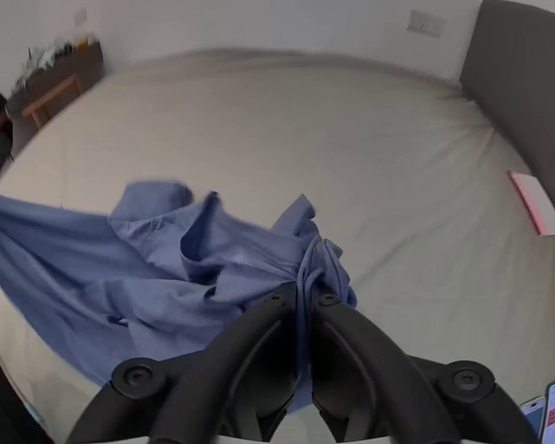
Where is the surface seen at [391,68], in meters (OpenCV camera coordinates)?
(0.519, -0.706, 0.798)

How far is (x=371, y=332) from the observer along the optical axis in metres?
0.069

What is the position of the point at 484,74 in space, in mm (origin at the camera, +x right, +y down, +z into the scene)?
(847, -586, 526)

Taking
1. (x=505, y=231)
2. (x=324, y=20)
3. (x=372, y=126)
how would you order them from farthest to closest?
1. (x=324, y=20)
2. (x=372, y=126)
3. (x=505, y=231)

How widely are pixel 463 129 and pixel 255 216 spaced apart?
0.679m

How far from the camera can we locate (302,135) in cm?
48.0

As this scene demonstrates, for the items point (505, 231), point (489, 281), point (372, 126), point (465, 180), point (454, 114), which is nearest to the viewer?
point (489, 281)

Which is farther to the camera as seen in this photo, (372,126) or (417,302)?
(372,126)

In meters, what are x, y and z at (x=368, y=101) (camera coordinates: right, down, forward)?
(0.269, -0.358, 0.579)

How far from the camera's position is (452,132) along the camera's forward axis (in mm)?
487

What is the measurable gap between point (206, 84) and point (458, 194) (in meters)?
0.844

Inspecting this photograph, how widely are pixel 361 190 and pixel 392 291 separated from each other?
0.186 meters

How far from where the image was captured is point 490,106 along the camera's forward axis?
539 mm

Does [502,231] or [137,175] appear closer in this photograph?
[502,231]

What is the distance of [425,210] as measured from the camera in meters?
0.349

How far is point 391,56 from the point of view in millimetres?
798

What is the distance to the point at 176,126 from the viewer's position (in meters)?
0.536

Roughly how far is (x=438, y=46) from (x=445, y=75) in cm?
16.6

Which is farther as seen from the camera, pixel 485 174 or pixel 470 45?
pixel 470 45

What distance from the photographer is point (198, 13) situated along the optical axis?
79.7 centimetres

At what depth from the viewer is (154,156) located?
468 mm

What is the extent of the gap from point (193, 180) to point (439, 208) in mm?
466

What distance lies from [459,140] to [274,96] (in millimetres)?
558
